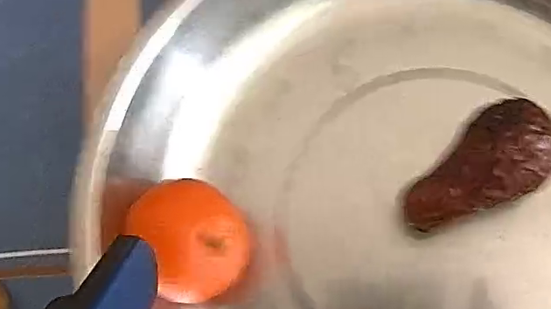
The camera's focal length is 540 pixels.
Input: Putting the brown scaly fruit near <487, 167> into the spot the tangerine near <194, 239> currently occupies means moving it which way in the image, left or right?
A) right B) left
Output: B)
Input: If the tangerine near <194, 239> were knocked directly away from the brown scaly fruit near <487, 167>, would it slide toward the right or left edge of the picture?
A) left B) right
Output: A)
